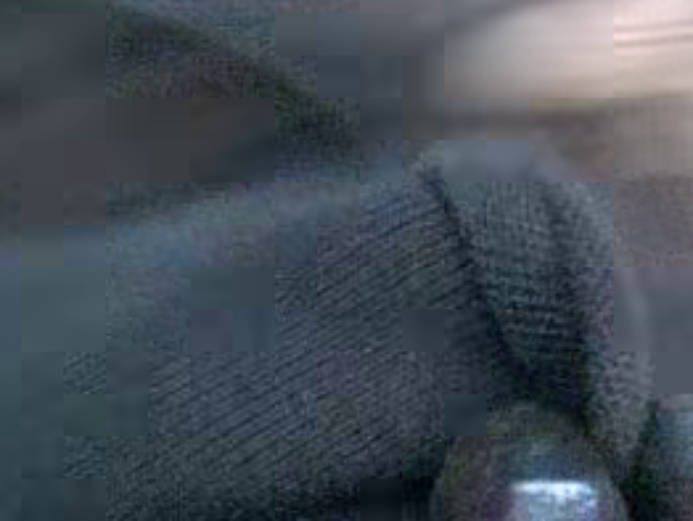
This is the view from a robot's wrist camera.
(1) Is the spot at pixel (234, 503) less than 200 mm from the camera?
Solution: Yep
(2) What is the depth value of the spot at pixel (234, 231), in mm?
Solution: Roughly 113 mm
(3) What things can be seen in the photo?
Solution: A dark grey piece of fabric, a shiny rounded dark object at the bottom edge, and a blurry background with a pale area at the upper right.
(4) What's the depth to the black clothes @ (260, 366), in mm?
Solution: Roughly 104 mm
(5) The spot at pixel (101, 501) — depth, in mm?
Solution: Roughly 111 mm
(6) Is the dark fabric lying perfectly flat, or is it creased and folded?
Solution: Creased and folded
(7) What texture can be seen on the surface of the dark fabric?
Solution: It has a ribbed, knit-like texture with fine parallel lines.
